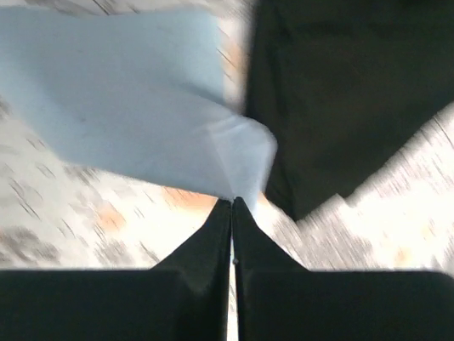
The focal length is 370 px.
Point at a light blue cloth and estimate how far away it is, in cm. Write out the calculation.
Location: (110, 80)
Edge pixels: (89, 165), (126, 14)
Apparent size = √((126 − 89)² + (165 − 14)²) = 155 px
True size ≈ 7.4 cm
Depth = focal length × true size ÷ apparent size = 370 × 7.4 ÷ 155 = 17.7 cm
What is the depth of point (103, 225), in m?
0.197
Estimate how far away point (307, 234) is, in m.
0.243
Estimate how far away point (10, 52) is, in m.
0.154
